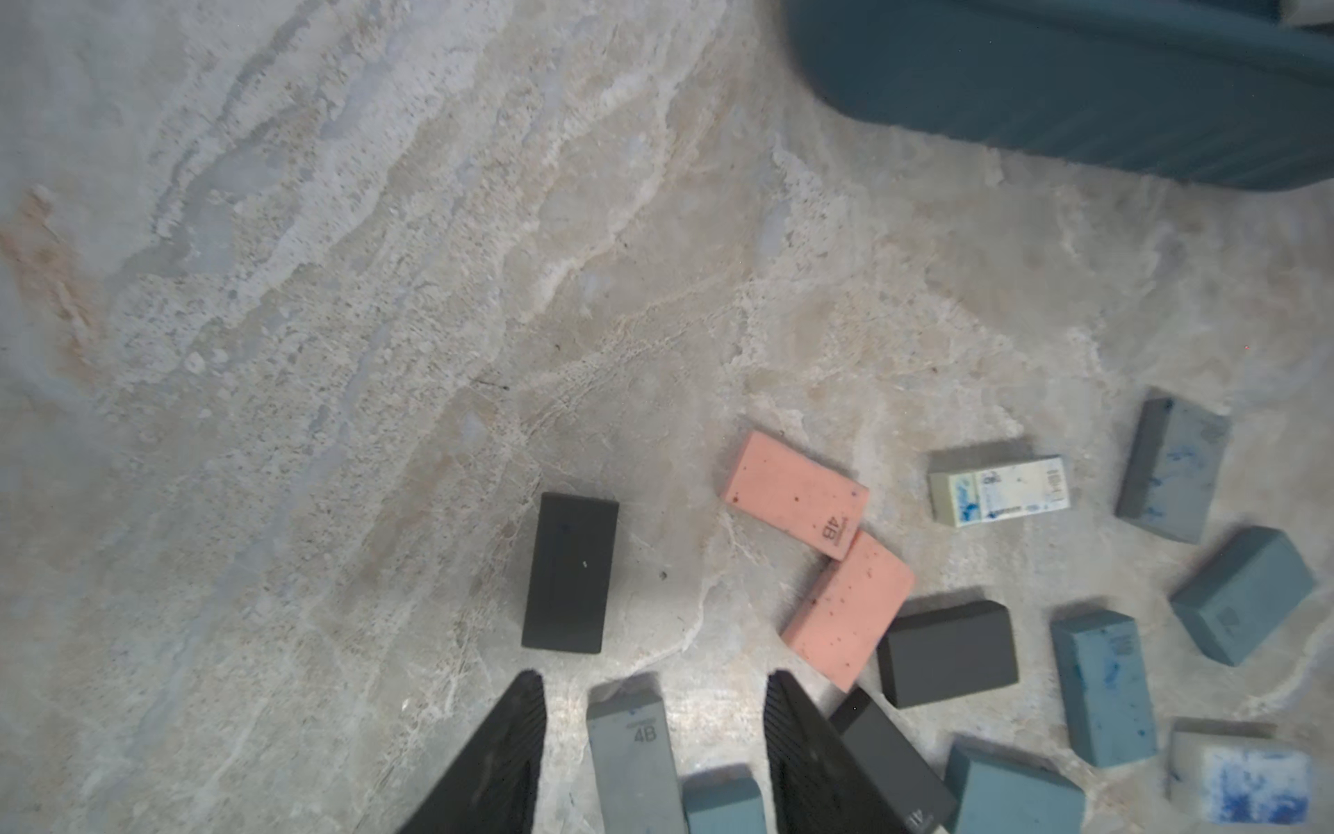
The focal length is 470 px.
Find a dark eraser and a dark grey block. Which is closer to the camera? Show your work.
Dark eraser: pixel (577, 522), depth: about 14.5 cm
Dark grey block: pixel (1183, 432), depth: about 16.6 cm
Depths: 14.5 < 16.6
Closer to the camera: dark eraser
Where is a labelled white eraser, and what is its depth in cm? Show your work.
Position in the image: (1011, 491)
Opposite edges: (932, 501), (1066, 483)
Size in pixels = sqrt((1066 - 932)^2 + (501 - 483)^2) = 135 px
Real size: about 4.4 cm
Depth = focal length * real size / size in pixels = 470 * 4.4 / 135 = 15.3 cm
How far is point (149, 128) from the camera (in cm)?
14.7
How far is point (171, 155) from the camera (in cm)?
14.7
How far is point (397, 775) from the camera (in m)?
0.147
